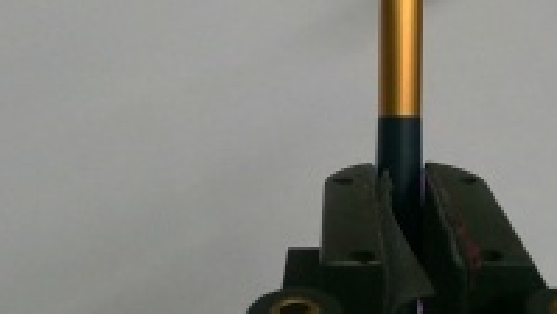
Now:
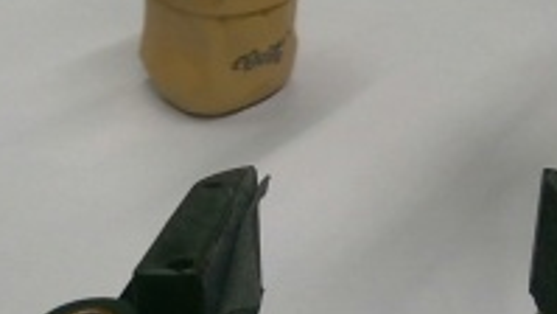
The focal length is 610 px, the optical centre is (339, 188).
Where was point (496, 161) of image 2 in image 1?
out of view
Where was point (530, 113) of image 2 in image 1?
out of view
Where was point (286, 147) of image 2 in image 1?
out of view
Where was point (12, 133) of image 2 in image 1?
out of view
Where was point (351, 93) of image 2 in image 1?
out of view
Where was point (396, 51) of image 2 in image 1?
out of view
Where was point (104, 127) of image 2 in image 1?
out of view
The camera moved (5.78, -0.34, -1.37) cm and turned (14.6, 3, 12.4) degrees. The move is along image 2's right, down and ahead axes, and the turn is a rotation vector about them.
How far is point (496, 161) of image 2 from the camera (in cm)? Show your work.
In image 1: out of view, so can't triangulate
Depth ≈ 33.5 cm
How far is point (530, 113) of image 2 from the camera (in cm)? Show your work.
In image 1: out of view, so can't triangulate
Depth ≈ 37.2 cm
